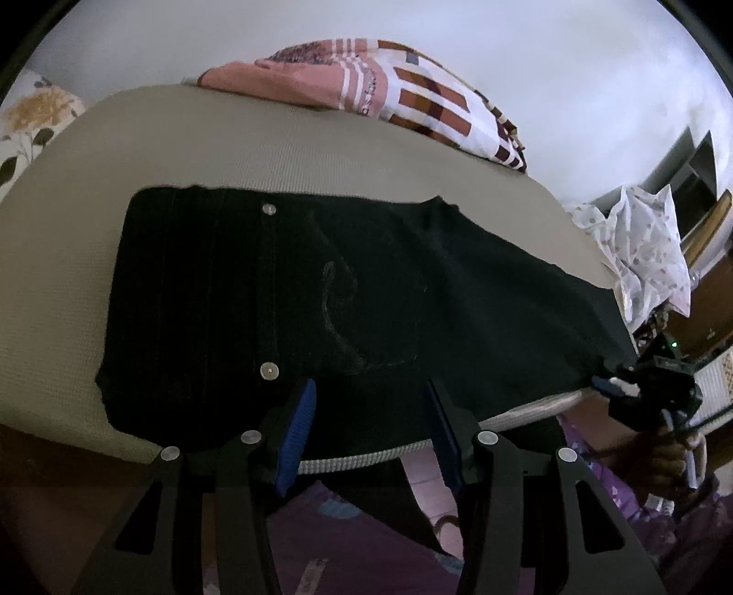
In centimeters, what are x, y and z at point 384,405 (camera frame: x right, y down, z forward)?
(1.0, 5.8, 16.2)

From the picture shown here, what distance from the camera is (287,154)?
283mm

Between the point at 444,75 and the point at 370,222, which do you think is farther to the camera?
the point at 444,75

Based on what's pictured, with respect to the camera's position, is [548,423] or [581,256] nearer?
[548,423]

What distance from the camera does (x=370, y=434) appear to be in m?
0.150

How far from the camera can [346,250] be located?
0.199 m

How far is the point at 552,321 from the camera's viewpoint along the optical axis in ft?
0.898

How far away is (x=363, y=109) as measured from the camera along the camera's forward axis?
0.384 meters

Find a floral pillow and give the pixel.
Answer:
(32, 124)

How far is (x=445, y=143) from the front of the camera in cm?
47.2

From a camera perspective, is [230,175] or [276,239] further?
[230,175]

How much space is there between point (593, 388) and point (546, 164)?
833mm

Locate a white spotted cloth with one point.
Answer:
(642, 247)

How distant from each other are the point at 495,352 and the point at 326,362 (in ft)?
0.480

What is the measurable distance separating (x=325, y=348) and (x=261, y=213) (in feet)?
0.338

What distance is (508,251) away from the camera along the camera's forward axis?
0.983 ft

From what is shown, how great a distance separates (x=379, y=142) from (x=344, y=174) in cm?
13.6

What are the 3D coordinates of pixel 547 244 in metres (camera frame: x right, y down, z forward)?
(0.332, -0.118, 0.431)

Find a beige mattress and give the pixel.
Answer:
(69,256)

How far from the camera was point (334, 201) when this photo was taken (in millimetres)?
224
